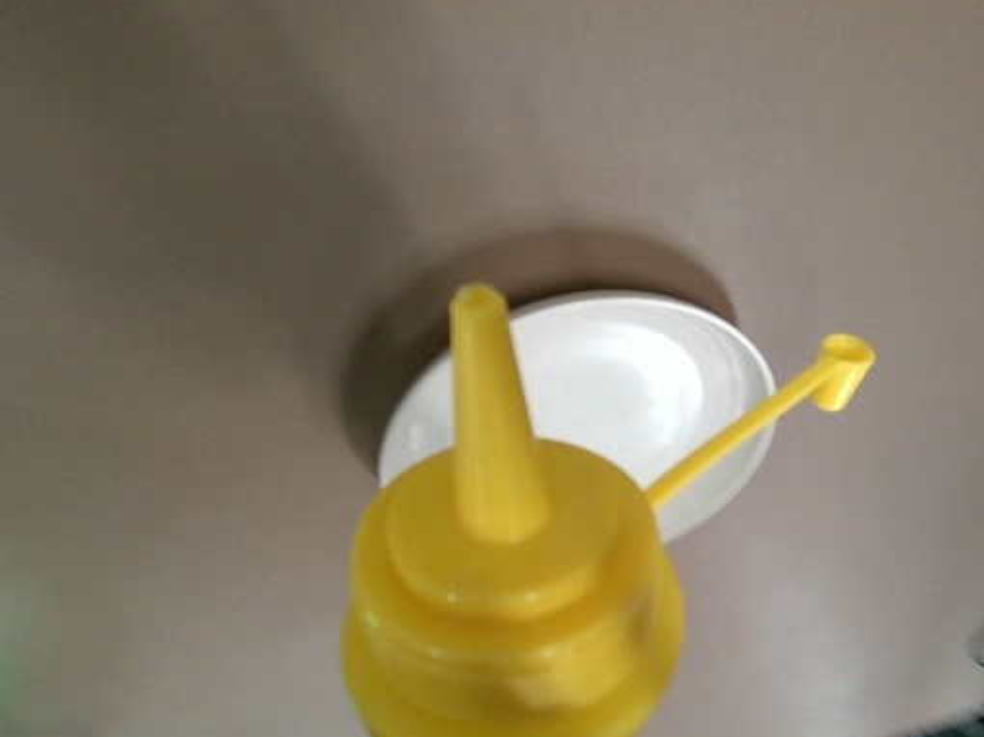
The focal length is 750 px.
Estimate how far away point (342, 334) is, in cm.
31.4
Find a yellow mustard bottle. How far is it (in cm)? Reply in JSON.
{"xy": [516, 622], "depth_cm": 8.3}
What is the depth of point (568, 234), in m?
0.305
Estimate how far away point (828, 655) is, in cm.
77.1
